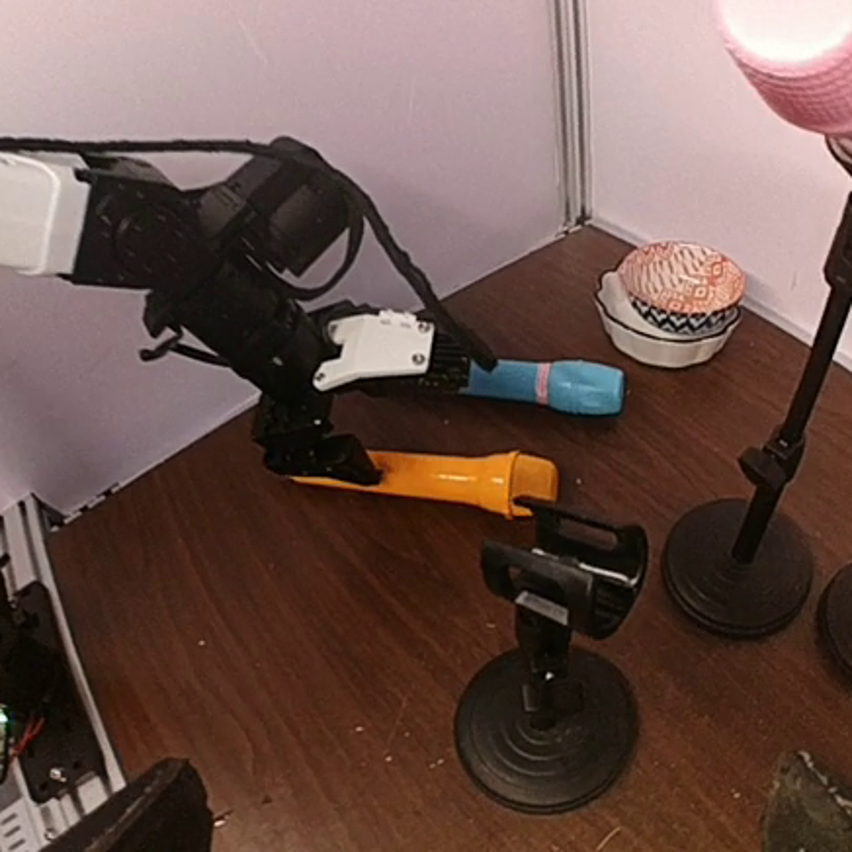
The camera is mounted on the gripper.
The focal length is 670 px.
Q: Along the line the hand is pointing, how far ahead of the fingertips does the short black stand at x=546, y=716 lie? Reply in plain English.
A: 20.2 centimetres more.
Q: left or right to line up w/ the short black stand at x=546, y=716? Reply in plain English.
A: Right, that's it.
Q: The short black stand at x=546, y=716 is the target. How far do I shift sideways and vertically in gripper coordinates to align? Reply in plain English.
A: It's 3.8 centimetres right and 19.5 centimetres down in the gripper's frame.
